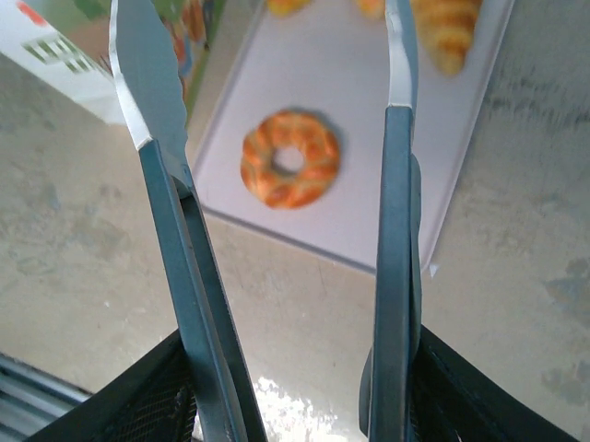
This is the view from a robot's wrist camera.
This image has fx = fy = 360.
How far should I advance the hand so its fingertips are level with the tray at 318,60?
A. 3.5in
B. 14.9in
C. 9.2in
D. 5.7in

B

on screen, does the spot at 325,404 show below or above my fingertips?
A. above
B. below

B

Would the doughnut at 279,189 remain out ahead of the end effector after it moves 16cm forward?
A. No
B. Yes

B

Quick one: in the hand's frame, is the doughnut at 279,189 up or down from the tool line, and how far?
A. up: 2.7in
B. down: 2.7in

B

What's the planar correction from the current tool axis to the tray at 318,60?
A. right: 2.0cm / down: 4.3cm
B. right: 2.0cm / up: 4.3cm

B

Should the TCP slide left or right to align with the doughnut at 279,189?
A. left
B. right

A

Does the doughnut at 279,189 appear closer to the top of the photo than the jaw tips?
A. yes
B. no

A

